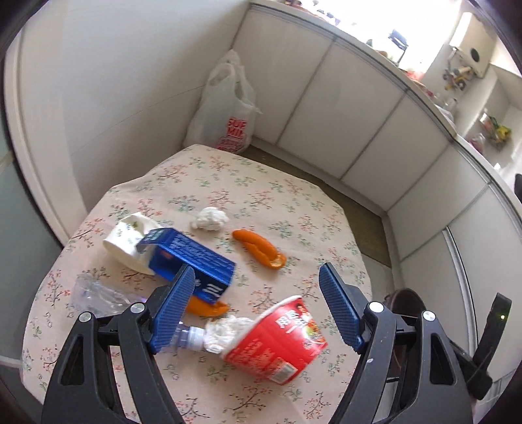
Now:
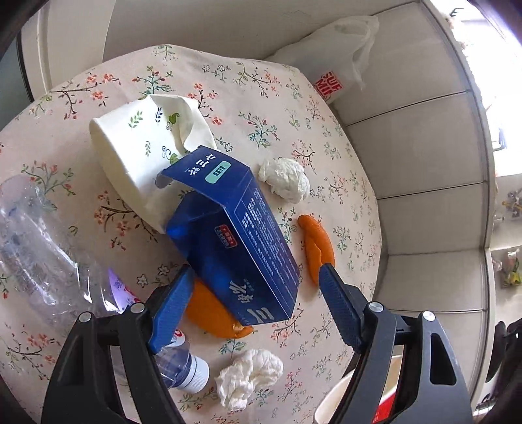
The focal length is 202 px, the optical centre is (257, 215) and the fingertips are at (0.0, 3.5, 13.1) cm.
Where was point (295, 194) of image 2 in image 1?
[216, 224]
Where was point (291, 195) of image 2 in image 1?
[215, 226]
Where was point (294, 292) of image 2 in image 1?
[229, 273]
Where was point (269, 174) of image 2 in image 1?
[197, 223]
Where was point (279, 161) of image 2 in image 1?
[199, 213]
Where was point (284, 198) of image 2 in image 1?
[214, 230]
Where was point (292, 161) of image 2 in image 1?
[207, 208]
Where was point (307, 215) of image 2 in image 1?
[237, 230]
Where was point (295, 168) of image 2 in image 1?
[209, 210]
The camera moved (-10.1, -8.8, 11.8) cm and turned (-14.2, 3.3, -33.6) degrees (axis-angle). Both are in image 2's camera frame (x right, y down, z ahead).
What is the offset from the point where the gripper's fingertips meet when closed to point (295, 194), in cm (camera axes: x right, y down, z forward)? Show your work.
Same point in image 1: (216, 224)
Lens distortion: small
With the camera's turn undone = (216, 224) rotated by (14.2, -3.3, 33.6) degrees = (219, 147)
Parallax in x = 219 - 295 = -76 px
Pixels from centre = 219 - 257 = -38 px
Depth = (focal length * move right - pixels from centre * move ahead) / parallax = (202 * (-10.1) - (-38) * 11.8) / (-76) = (-2040.2 - (-448.4)) / (-76) = -1591.8 / (-76) = 20.9 cm
Right of the camera ≈ 4.1 cm
Down from the camera ≈ -2.3 cm
From the fingertips = (right, down, depth) - fingertips = (4.1, -2.3, 20.9) - (0.0, 3.5, 13.1) = (4.1, -5.8, 7.8) cm
Would the fingertips close on that exact spot? no
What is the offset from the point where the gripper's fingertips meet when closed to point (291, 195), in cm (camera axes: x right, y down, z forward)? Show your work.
Same point in image 1: (215, 226)
Lens distortion: small
With the camera's turn undone = (215, 226) rotated by (14.2, -3.3, 33.6) degrees = (217, 148)
Parallax in x = 217 - 291 = -74 px
Pixels from centre = 217 - 257 = -40 px
Depth = (focal length * move right - pixels from centre * move ahead) / parallax = (202 * (-10.1) - (-40) * 11.8) / (-74) = (-2040.2 - (-472)) / (-74) = -1568.2 / (-74) = 21.2 cm
Right of the camera = (x - centre x) * depth / focal length = (291 - 257) * 21.2 / 202 = 3.6 cm
Down from the camera = (y - centre y) * depth / focal length = (195 - 215) * 21.2 / 202 = -2.1 cm
From the fingertips = (right, down, depth) - fingertips = (3.6, -2.1, 21.2) - (0.0, 3.5, 13.1) = (3.6, -5.6, 8.1) cm
Would the fingertips close on that exact spot? no
